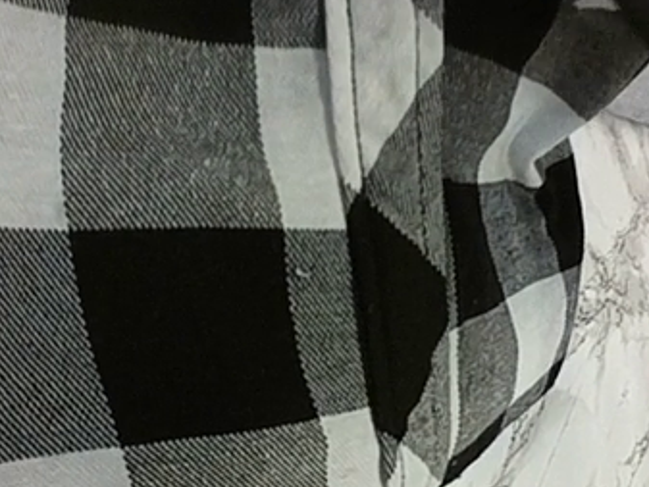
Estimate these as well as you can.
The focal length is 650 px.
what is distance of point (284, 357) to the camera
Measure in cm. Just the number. 13.2
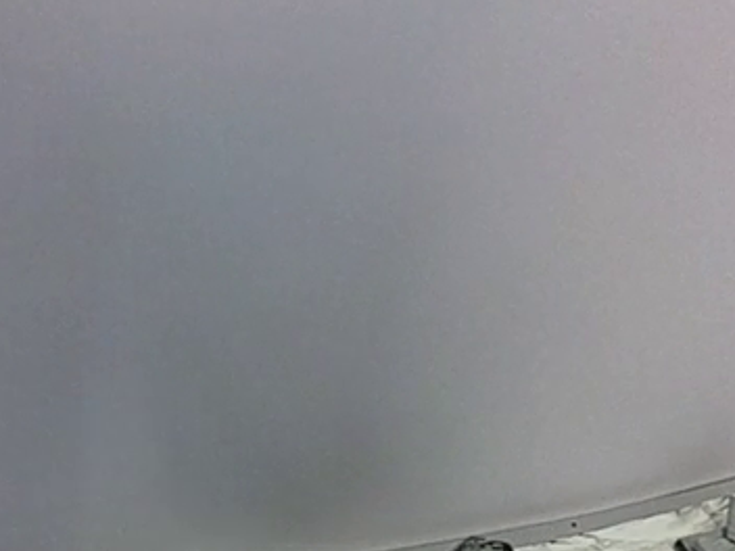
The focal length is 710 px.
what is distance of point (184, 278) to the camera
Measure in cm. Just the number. 37.5
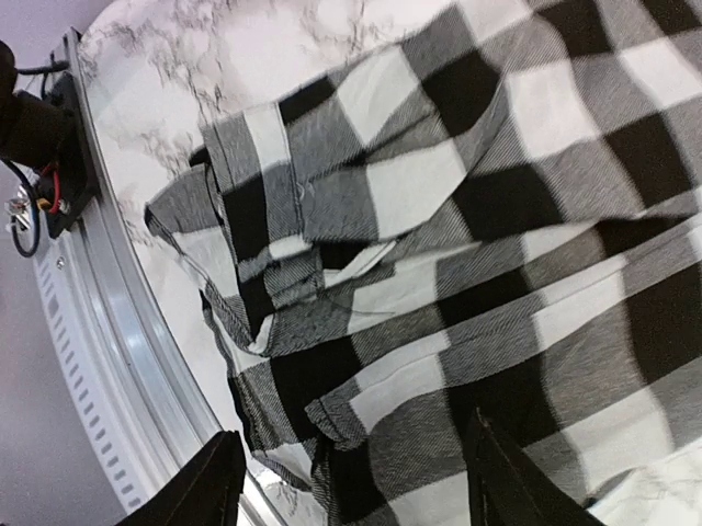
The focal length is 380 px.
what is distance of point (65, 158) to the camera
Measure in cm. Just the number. 25.9
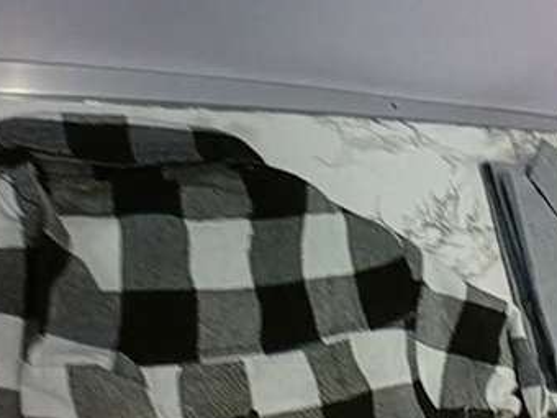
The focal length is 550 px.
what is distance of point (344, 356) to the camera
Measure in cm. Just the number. 33.0
